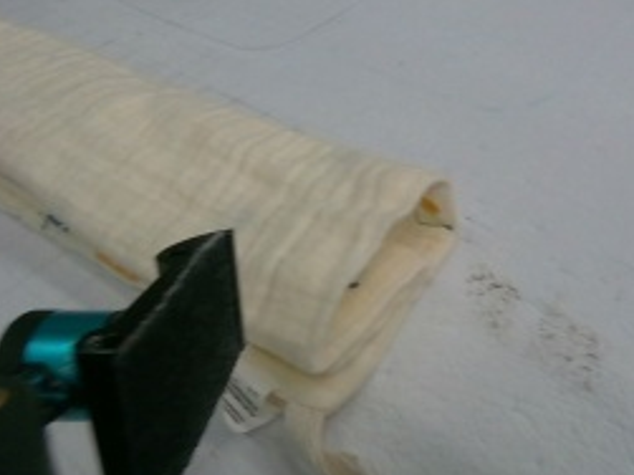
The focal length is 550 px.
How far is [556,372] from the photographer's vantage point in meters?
0.155

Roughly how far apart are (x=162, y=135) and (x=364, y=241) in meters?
0.099

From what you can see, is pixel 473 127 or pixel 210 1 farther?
pixel 210 1

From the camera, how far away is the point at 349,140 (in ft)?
0.782

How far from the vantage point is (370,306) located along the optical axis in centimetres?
16.4

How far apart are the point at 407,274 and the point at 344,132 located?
9.2 centimetres

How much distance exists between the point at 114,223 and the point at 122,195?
1.1 cm

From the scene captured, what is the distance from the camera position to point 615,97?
0.242 meters

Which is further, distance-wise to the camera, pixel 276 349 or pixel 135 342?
pixel 276 349

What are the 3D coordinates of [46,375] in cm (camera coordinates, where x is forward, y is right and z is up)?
(7.4, -3.4, -1.7)

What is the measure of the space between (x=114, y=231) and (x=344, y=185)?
7.6 centimetres

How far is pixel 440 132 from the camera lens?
0.236 meters

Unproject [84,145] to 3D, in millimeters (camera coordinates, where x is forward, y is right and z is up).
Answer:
(208, -82, 33)

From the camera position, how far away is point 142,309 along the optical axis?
7.6cm

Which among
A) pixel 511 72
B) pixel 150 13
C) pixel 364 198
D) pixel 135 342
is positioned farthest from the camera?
pixel 150 13

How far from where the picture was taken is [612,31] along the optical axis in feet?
0.921

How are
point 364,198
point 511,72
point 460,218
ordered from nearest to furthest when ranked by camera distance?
point 364,198
point 460,218
point 511,72

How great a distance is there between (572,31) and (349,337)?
0.753 feet

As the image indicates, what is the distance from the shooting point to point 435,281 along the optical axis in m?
0.183

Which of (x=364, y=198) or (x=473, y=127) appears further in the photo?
(x=473, y=127)

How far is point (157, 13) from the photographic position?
13.14 inches

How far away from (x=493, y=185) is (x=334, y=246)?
9.0 cm

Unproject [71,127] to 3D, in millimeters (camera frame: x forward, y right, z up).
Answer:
(215, -89, 40)
